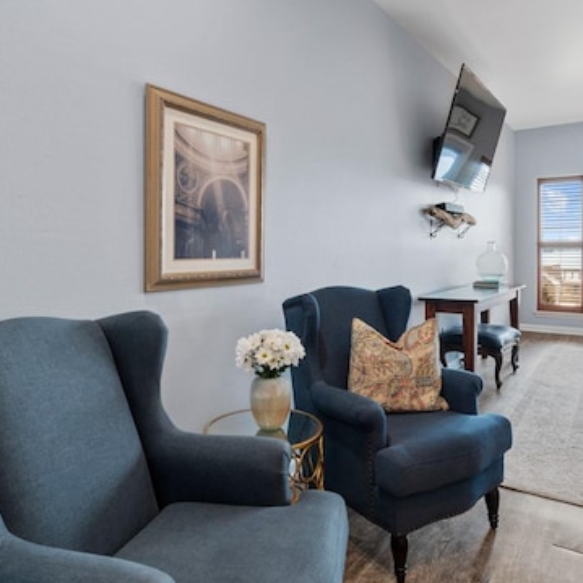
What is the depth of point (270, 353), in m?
1.629
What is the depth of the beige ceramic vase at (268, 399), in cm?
162.7
